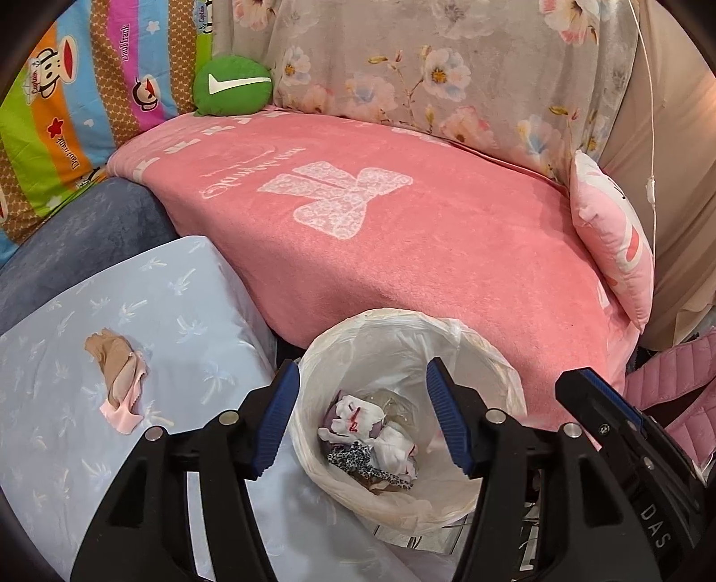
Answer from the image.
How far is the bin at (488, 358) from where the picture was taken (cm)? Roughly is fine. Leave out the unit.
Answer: 30
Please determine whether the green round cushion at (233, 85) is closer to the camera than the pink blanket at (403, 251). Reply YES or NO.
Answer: NO
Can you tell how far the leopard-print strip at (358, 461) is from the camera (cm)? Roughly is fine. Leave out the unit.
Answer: 34
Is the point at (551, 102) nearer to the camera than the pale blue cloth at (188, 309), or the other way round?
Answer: pale blue cloth at (188, 309)
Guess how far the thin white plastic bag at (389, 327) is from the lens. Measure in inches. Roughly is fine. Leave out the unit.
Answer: 13
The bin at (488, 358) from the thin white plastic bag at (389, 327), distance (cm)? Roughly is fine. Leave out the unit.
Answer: 13
